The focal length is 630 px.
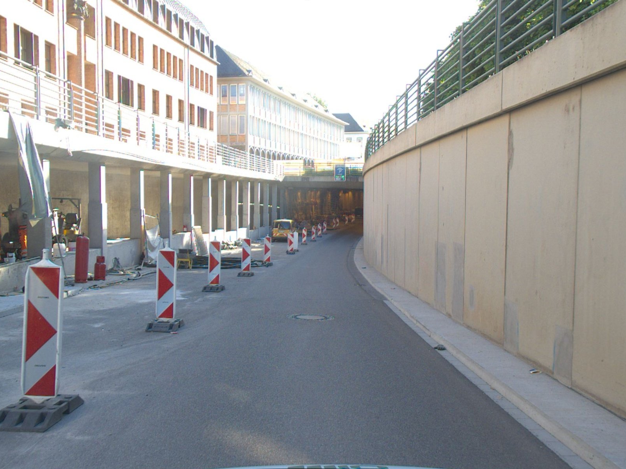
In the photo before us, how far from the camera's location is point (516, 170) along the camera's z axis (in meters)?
7.73

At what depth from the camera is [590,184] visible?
5745 mm

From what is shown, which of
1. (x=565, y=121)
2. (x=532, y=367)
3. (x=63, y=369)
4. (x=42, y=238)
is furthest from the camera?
(x=42, y=238)

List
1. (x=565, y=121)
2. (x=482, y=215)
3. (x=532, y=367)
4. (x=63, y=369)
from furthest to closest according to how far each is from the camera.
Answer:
(x=482, y=215) → (x=532, y=367) → (x=565, y=121) → (x=63, y=369)

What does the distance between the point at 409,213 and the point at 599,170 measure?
10.0 m

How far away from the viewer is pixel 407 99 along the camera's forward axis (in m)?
16.3

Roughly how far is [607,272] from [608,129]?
45.8 inches

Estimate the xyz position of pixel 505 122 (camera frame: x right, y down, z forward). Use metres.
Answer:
(2.45, -1.36, 8.08)

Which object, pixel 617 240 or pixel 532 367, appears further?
pixel 532 367

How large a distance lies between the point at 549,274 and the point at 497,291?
5.85ft

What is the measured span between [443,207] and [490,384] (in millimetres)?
5478

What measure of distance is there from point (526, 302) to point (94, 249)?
14.7 meters

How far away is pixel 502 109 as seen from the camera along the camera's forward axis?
7.95 m

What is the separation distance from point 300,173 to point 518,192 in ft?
182

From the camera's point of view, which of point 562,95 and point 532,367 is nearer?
point 562,95

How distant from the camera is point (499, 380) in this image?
21.2 feet

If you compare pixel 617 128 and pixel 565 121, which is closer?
pixel 617 128

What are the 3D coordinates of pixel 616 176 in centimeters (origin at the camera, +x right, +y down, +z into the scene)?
(252, -46, 527)

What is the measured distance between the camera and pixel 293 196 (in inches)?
2766

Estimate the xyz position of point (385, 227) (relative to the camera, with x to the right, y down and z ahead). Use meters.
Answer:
(2.40, -0.24, 20.99)

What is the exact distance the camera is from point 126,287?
15.7 metres

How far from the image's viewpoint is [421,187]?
13.9 metres

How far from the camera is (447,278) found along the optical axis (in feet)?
37.1
